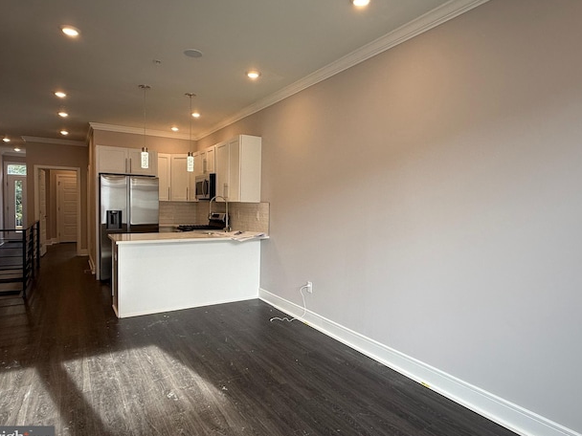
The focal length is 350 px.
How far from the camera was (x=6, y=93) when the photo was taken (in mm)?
4547

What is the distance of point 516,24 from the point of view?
2.14 m

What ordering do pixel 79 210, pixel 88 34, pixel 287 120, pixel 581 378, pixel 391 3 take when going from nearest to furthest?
pixel 581 378
pixel 391 3
pixel 88 34
pixel 287 120
pixel 79 210

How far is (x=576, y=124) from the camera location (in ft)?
6.21

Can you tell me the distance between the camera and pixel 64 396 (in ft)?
7.58

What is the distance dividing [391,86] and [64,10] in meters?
2.60

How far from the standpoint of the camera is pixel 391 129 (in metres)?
2.93

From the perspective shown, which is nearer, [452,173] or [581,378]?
[581,378]

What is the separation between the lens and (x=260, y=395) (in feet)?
7.95

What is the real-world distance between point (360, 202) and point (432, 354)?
4.56 feet

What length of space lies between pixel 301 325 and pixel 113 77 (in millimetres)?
3496

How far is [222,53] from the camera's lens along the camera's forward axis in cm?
330

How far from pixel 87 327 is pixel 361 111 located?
11.6ft

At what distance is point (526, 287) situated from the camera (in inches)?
82.4

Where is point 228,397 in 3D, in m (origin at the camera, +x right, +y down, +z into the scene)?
(-0.43, 1.24, 2.38)

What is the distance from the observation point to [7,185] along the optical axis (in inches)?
424

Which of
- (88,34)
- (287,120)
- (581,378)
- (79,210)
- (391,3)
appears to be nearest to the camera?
(581,378)

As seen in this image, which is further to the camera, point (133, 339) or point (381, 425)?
point (133, 339)

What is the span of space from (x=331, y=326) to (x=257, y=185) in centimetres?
223

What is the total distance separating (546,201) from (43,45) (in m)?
4.13

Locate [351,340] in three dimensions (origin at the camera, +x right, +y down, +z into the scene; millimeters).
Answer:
(581, 1179, 3329)

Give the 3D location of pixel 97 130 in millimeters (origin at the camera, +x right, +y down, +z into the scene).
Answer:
(-3501, -1580, 6238)

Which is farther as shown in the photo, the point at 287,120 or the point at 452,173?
the point at 287,120
